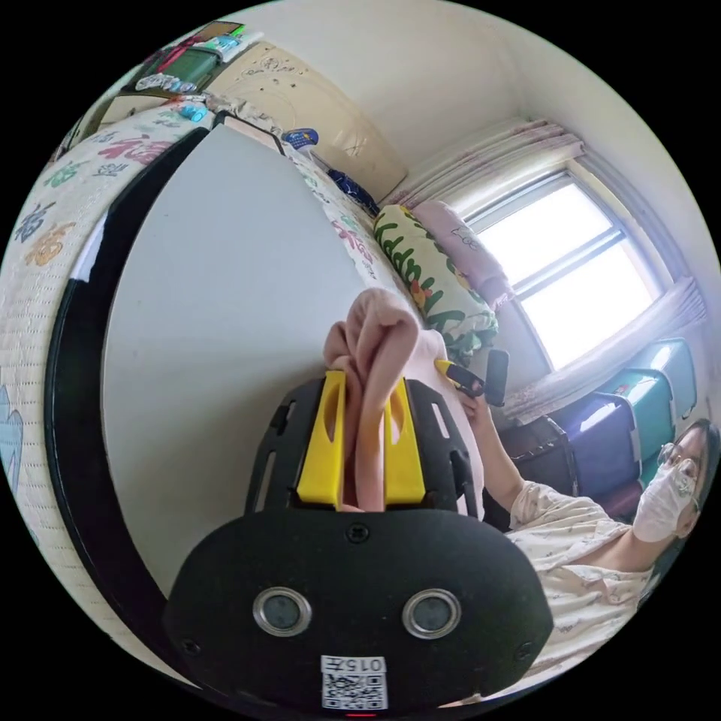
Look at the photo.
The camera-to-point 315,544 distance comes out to 4.3 centimetres.
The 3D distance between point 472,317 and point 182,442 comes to 105.9 centimetres.
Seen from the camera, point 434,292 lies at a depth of 96.7 centimetres.
